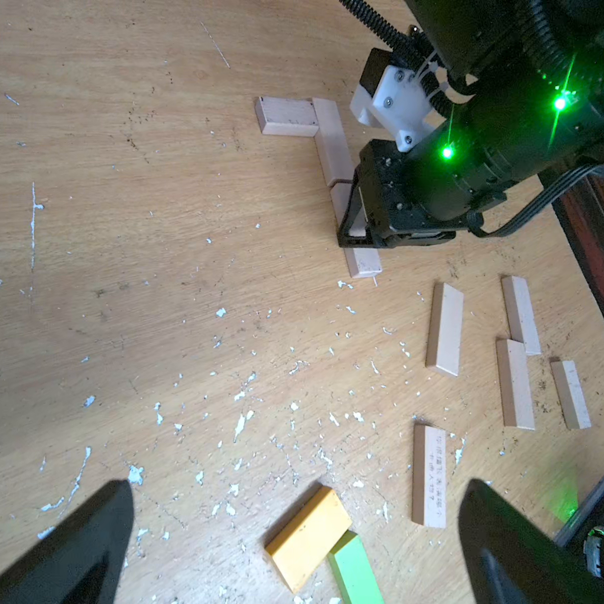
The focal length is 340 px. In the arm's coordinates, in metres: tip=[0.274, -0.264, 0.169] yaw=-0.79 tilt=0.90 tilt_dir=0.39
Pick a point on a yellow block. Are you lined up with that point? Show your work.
Yellow block: pixel (301, 544)
Going straight down, the gripper lands at: (188, 460)
Offset right in the image ≈ 0.079 m
Offset up in the image ≈ -0.051 m
Image right, in the arm's axes = (cos(yaw), sin(yaw)) = (cos(-0.79), sin(-0.79)) = (0.704, -0.710)
Image up, in the arm's axes = (-sin(yaw), cos(yaw)) = (0.710, 0.704)
Move = offset right × image right + offset up × image up = 0.079 × (0.704, -0.710) + (-0.051) × (0.710, 0.704) = (0.019, -0.092) m
Target = tip + move = (0.274, -0.264) + (0.019, -0.092) = (0.293, -0.356) m
Length of the move = √(0.019² + (-0.092)²) = 0.094 m
Lined up (within 0.02 m)? 0.094 ≥ 0.02, so no
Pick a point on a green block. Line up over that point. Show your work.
Green block: pixel (349, 560)
Going straight down, the gripper lands at: (188, 460)
Offset right in the image ≈ 0.118 m
Offset up in the image ≈ -0.066 m
Image right, in the arm's axes = (cos(yaw), sin(yaw)) = (cos(-0.79), sin(-0.79)) = (0.704, -0.710)
Image up, in the arm's axes = (-sin(yaw), cos(yaw)) = (0.710, 0.704)
Move = offset right × image right + offset up × image up = 0.118 × (0.704, -0.710) + (-0.066) × (0.710, 0.704) = (0.036, -0.130) m
Target = tip + move = (0.274, -0.264) + (0.036, -0.130) = (0.310, -0.394) m
Length of the move = √(0.036² + (-0.130)²) = 0.135 m
Lined up already (within 0.02 m)? 0.135 ≥ 0.02, so no
